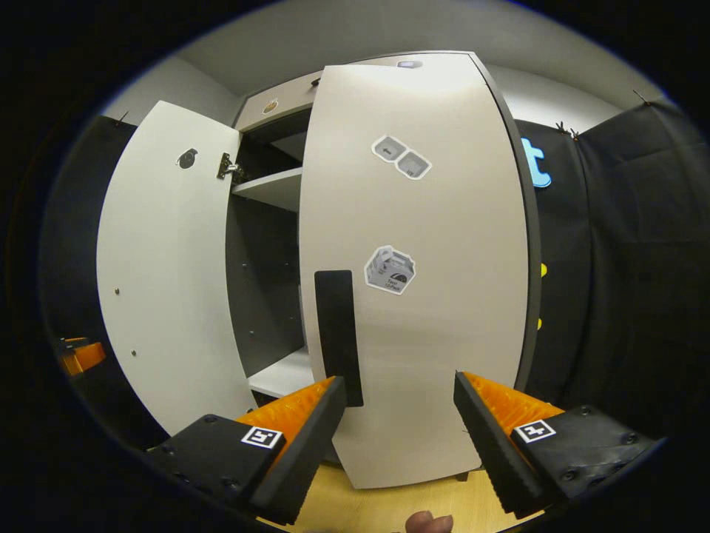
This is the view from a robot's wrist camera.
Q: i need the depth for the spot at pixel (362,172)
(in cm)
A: 27.8 cm.
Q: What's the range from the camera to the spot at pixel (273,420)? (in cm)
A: 8.6 cm.
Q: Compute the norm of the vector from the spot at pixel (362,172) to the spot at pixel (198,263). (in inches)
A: 11.9 in.
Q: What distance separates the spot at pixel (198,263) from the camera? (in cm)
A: 33.5 cm.
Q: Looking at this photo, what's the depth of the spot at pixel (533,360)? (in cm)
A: 71.0 cm.
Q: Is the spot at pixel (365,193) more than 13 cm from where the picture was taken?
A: Yes.
